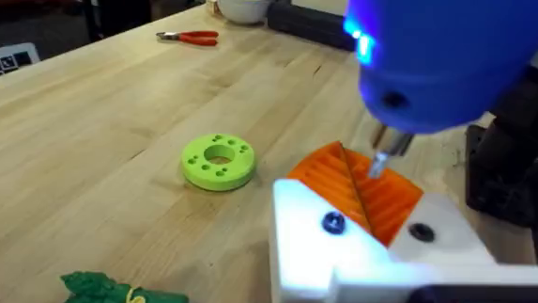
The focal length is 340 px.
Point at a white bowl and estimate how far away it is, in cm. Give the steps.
Pixel: (244, 10)
Endpoints: (218, 3), (269, 3)
Size in pixels = 269 − 218 = 51 px
True size ≈ 12.6 cm
Distance from the camera = focal length × true size ÷ size in pixels = 340 × 12.6 ÷ 51 = 84.0 cm
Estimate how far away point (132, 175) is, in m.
0.40
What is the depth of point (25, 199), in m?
0.36
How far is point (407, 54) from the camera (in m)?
0.08
